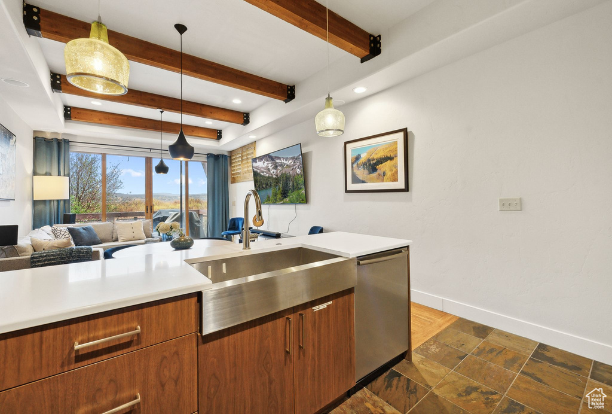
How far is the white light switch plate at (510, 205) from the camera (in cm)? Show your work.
Endpoints: (498, 205), (521, 204)
True span: about 18.8 cm
Span in the image = sqrt((521 - 498)^2 + (205 - 204)^2) = 23 px
Focal length: about 270 px
Distance = focal length * true span / span in the image = 270 * 18.8 / 23 = 220.7 cm
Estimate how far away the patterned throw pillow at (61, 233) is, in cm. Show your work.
Endpoints: (52, 232), (69, 232)
True span: about 25.7 cm
Span in the image = 69 - 52 = 17 px
Distance = focal length * true span / span in the image = 270 * 25.7 / 17 = 408.2 cm
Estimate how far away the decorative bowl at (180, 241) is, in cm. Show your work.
Endpoints: (170, 243), (193, 240)
True span: about 20.0 cm
Span in the image = sqrt((193 - 170)^2 + (243 - 240)^2) = 23 px
Distance = focal length * true span / span in the image = 270 * 20.0 / 23 = 234.8 cm
